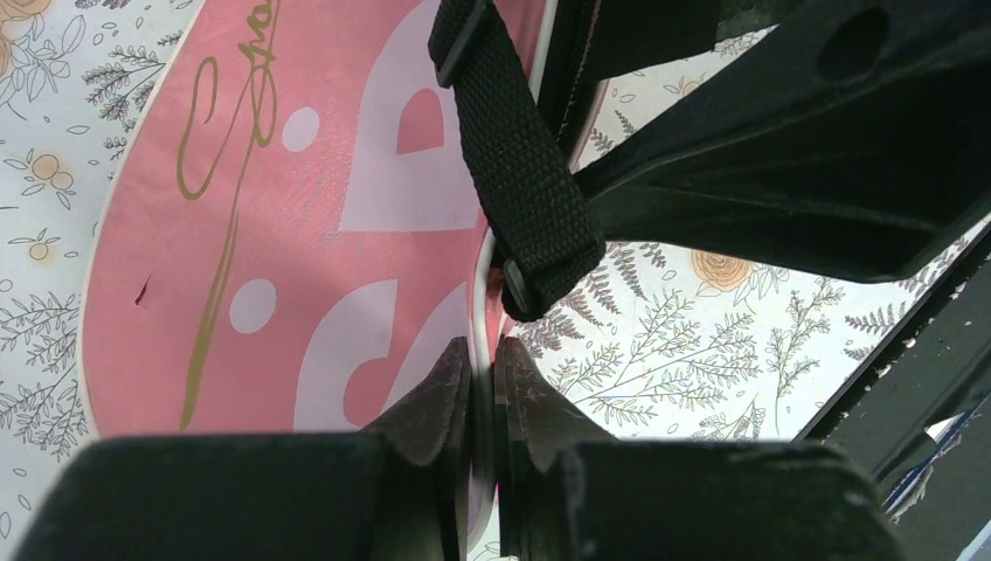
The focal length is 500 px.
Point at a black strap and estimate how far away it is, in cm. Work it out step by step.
Position in the image: (526, 175)
Opposite edges: (467, 166), (555, 140)
Span in the image = √((555 − 467)² + (166 − 140)²) = 92 px
Actual span ≈ 1.9 cm
Depth = focal length × actual span / span in the image = 500 × 1.9 / 92 = 10.3 cm
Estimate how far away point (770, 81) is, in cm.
7.0
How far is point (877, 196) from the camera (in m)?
0.085
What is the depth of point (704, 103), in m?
0.080
